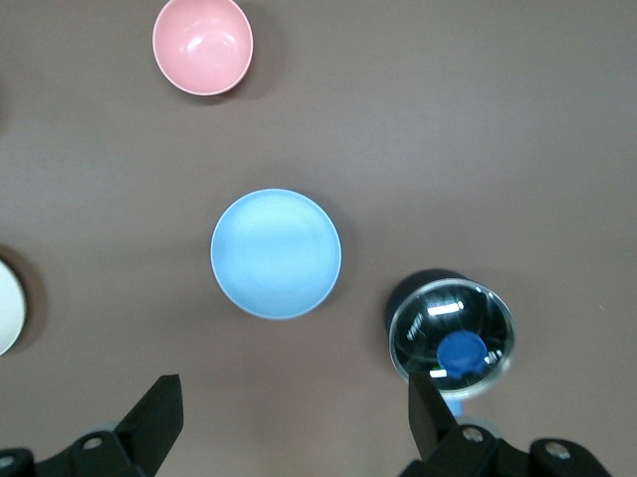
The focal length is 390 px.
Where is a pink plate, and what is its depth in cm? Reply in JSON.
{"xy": [202, 37], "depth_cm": 55.8}
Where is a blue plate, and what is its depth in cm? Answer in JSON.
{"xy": [275, 247], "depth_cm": 60.2}
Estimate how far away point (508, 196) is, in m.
0.57
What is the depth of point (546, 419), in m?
0.62
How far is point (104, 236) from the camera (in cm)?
61.1
